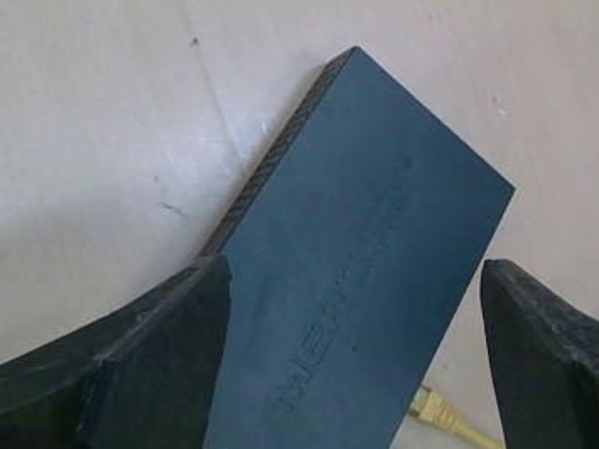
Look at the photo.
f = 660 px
Operator: hmm, the yellow plug... left of my hand or right? Tell me briefly.
Robot: Right, judging by the image.
Operator: What is the remaining forward travel for the fingers to reach the yellow plug, in meters? Tell me briefly.
Robot: The yellow plug: 0.025 meters.
